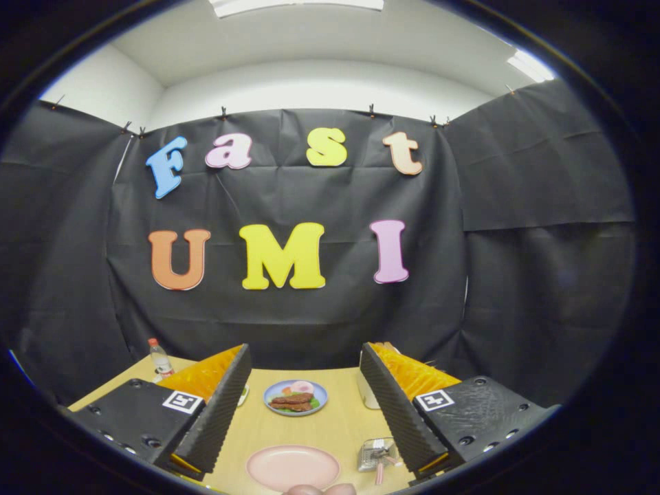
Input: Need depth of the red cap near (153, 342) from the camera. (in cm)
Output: It's roughly 45.0 cm from the lens.
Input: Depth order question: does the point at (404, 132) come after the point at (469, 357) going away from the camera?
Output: Yes.
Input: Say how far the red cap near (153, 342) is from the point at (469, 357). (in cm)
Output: They're about 136.6 cm apart.
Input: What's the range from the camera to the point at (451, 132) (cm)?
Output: That's 97.0 cm.
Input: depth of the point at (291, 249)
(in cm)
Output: 91.6 cm.
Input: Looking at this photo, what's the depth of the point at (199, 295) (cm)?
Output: About 80.1 cm.
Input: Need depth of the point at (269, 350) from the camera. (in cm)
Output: It's 82.3 cm away.
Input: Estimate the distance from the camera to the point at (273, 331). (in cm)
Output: About 83.6 cm from the camera.
